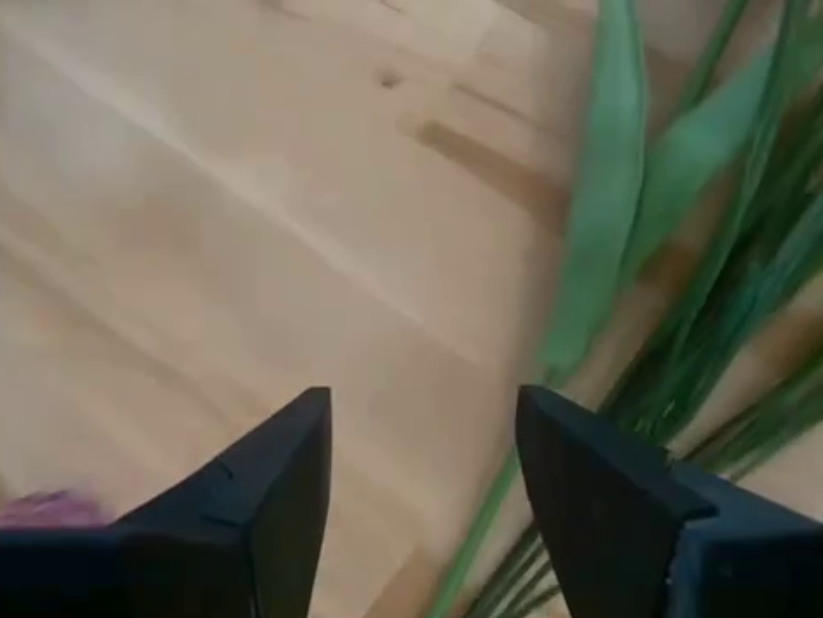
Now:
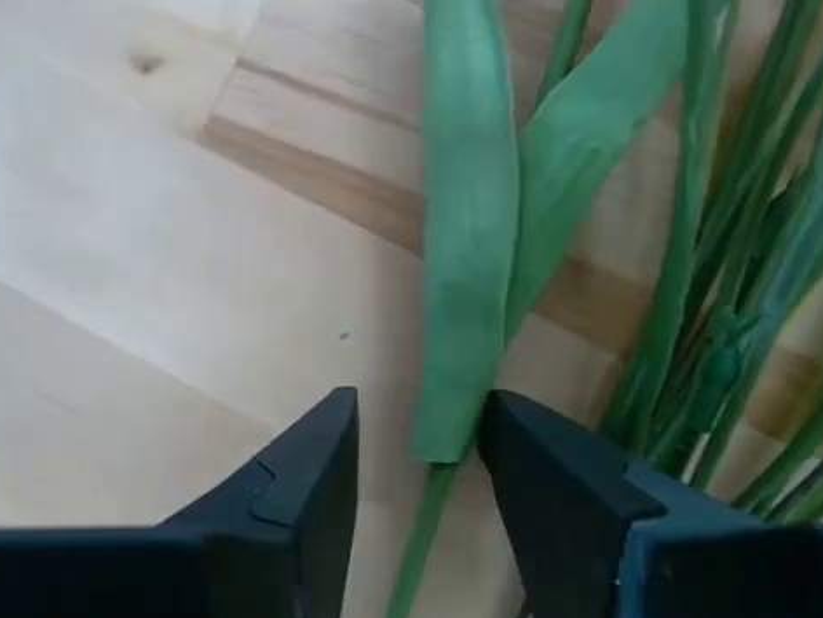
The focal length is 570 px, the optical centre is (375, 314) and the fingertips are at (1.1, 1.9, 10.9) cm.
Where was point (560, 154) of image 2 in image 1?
[673, 167]
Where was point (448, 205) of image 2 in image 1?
[588, 198]
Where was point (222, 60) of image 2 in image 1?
[441, 82]
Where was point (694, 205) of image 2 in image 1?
[746, 194]
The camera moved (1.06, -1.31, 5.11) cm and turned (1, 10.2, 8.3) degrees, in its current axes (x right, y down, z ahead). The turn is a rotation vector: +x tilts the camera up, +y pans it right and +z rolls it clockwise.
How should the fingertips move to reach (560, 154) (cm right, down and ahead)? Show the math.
Match in image 1: (673, 167)
Lens distortion: small, but there's too little parallax to triangulate reliably
Depth by eye ≈ 9.1 cm
Right of the camera = (x − centre x) × depth / focal length = (560 − 375) × 9.1 / 570 = 3.0 cm
Down from the camera = (y − centre y) × depth / focal length = (154 − 314) × 9.1 / 570 = -2.6 cm
Offset = (right, down, depth) − fingertips = (3.0, -2.6, 9.1) − (1.1, 1.9, 10.9) = (1.9, -4.5, -1.8) cm
Would closing now pinch that exact spot? no
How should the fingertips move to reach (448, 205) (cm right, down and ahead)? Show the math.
Match in image 1: (588, 198)
Lens distortion: small, but there's too little parallax to triangulate reliably
Depth by eye ≈ 9.2 cm
Right of the camera = (x − centre x) × depth / focal length = (448 − 375) × 9.2 / 570 = 1.2 cm
Down from the camera = (y − centre y) × depth / focal length = (205 − 314) × 9.2 / 570 = -1.8 cm
Offset = (right, down, depth) − fingertips = (1.2, -1.8, 9.2) − (1.1, 1.9, 10.9) = (0.1, -3.7, -1.7) cm
Would closing now pinch that exact spot? no
